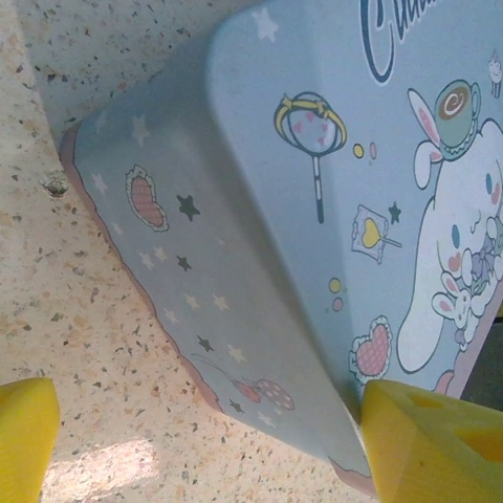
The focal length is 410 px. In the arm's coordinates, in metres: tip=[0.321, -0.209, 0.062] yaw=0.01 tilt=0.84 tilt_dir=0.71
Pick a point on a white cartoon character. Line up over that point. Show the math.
White cartoon character: at (453, 263)
Going straight down, the gripper lands at: (103, 357)
Gap right in the image ≈ 0.081 m
Gap up in the image ≈ 0.031 m
Image right, in the arm's axes = (cos(yaw), sin(yaw)) = (cos(0.01), sin(0.01)) = (1.000, 0.010)
Image up, in the arm's axes = (-sin(yaw), cos(yaw)) = (-0.010, 1.000)
Move = gap right × image right + gap up × image up = 0.081 × (1.000, 0.010) + 0.031 × (-0.010, 1.000) = (0.081, 0.032) m
Goal = tip + move = (0.321, -0.209) + (0.081, 0.032) = (0.402, -0.177) m
Length of the move = √(0.081² + 0.032²) = 0.087 m
Lined up before the move (within 0.02 m)? 0.087 ≥ 0.02, so no
